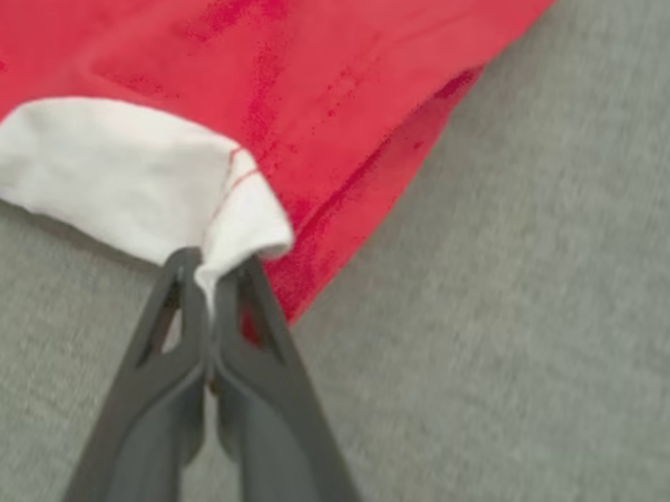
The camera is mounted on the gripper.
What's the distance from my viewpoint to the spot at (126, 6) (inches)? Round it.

7 inches

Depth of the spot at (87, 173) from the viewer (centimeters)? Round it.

13 centimeters

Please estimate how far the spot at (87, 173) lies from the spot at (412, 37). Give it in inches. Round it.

3 inches

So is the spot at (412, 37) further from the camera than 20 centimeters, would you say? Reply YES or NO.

NO

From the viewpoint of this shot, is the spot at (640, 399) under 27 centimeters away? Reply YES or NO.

YES

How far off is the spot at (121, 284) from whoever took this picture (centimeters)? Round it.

16 centimeters

